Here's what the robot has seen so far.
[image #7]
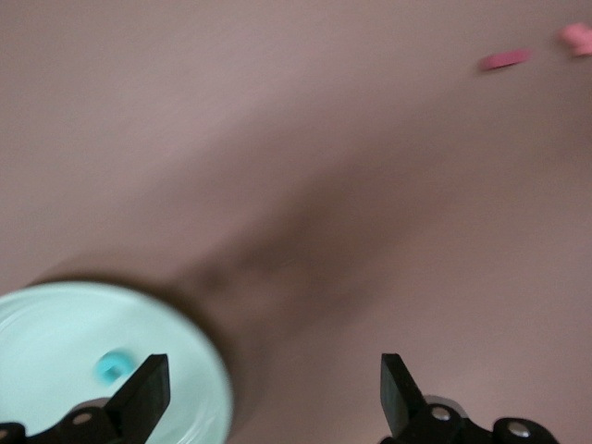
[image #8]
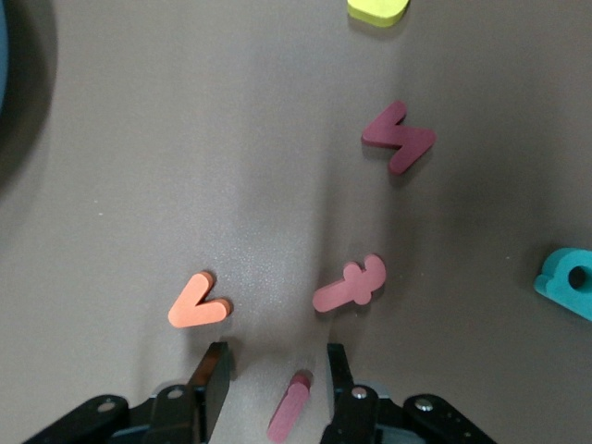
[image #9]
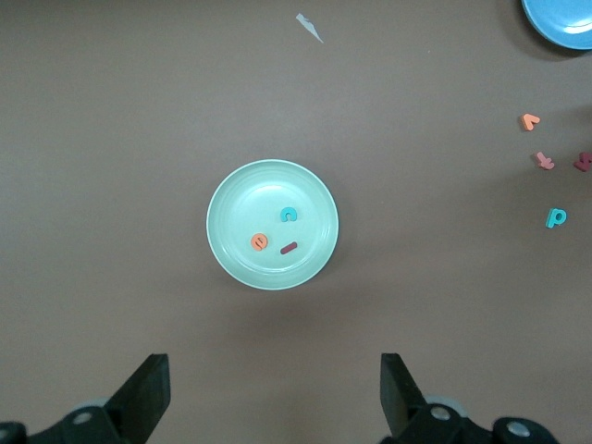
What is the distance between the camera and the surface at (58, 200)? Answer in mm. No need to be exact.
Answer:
about 549 mm
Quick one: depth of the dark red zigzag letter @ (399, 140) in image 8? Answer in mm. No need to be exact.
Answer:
about 148 mm
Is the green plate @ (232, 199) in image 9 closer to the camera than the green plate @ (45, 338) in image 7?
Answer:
no
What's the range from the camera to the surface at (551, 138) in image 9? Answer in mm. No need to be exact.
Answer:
about 551 mm
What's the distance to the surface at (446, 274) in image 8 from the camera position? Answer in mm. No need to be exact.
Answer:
about 152 mm
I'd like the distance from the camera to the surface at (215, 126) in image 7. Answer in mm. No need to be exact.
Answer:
about 232 mm
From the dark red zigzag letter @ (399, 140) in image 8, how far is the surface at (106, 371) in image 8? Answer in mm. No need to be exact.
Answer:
about 165 mm
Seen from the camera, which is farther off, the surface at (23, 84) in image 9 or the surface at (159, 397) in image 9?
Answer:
the surface at (23, 84) in image 9
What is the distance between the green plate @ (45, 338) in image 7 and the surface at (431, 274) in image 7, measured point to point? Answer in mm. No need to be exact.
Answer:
about 286 mm
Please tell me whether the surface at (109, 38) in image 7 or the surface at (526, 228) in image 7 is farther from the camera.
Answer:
the surface at (526, 228) in image 7
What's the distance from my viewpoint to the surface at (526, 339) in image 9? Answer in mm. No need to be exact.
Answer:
about 591 mm
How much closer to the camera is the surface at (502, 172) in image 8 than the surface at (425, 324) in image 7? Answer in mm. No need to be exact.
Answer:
144 mm
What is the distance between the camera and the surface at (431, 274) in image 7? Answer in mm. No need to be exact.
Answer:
about 284 mm
